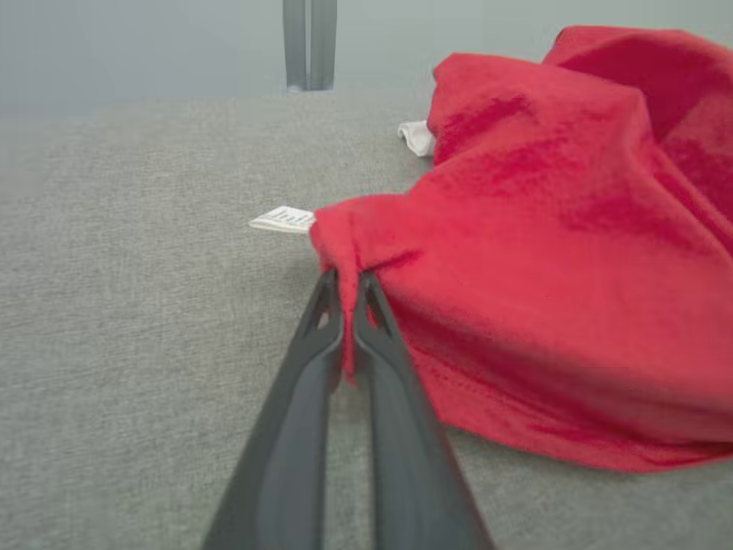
Q1. Answer this for the image: the red garment at [573, 253] closer to the camera than the spot at [557, 68]?
A1. Yep

Q2. How far from the spot at [640, 182] is the red garment at [573, 253]? Tell me briefly.
A2. Around 3.7 centimeters.

Q3. How far off is the spot at [640, 182] from whoever took this picture? Tell me briefly.
A3. I'd estimate 15.0 centimeters.

Q4. Looking from the camera, how much further away is the spot at [282, 279] than the spot at [530, 382]? Tell me briefly.
A4. The spot at [282, 279] is 4.0 centimeters farther back.

Q5. how far away is the spot at [692, 149] from the camera in this shot
Tell me briefly.
A5. The depth is 16.2 centimeters.

Q6. How far would I have to move to get from the spot at [692, 149] to the spot at [557, 68] in a straight line? Tell me briefly.
A6. Best guess: 7.2 centimeters.

